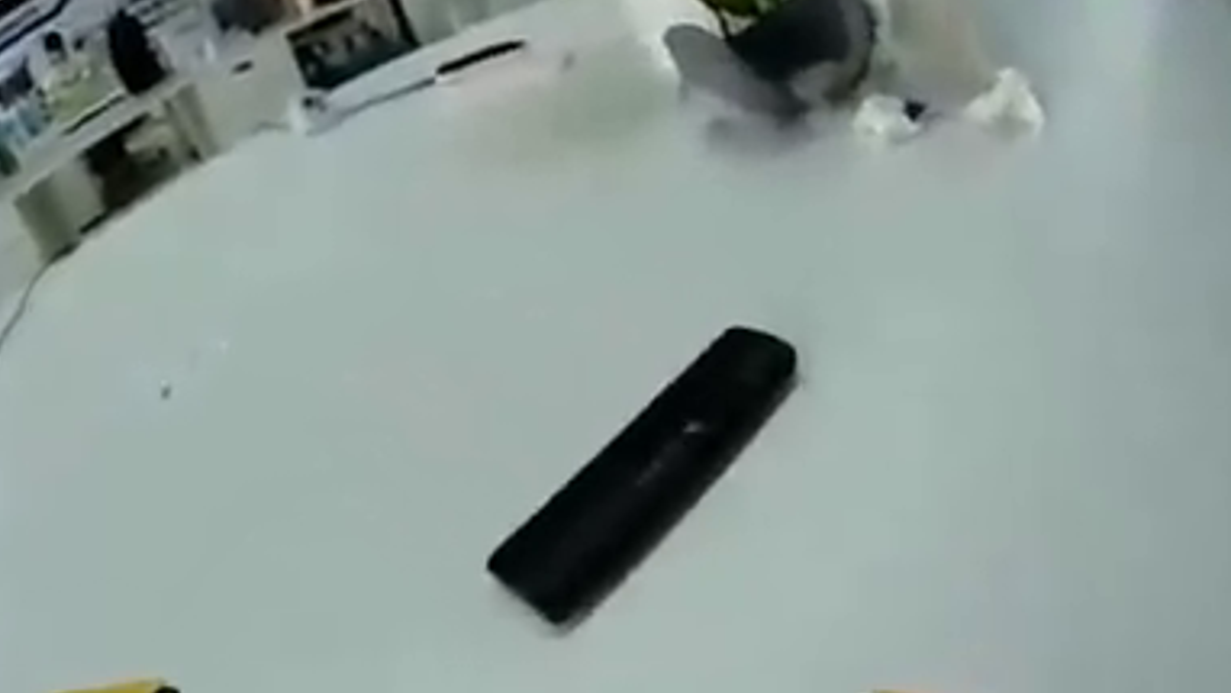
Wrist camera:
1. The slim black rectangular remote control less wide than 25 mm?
No
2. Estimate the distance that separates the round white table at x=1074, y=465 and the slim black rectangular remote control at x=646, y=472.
169 mm
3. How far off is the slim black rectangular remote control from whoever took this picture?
246 mm
